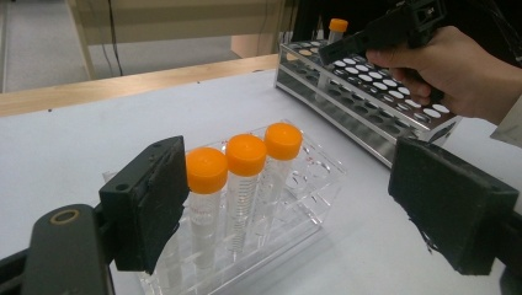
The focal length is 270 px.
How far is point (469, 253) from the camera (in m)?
0.067
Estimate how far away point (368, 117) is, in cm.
32.7
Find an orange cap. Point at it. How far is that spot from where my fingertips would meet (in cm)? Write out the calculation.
Where the fingertips would meet: pixel (284, 152), depth: about 11.2 cm
Orange cap: pixel (207, 167), depth: about 12.1 cm
Ahead = object depth - fingertip depth = 12.1 - 11.2 = 0.9 cm
Right of the fingertips: about -3.4 cm
Down from the fingertips: about 0.7 cm
Total distance = sqrt(ahead^2 + right^2 + down^2) = sqrt(0.9^2 + (-3.4)^2 + 0.7^2) = 3.6 cm
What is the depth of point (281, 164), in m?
0.149
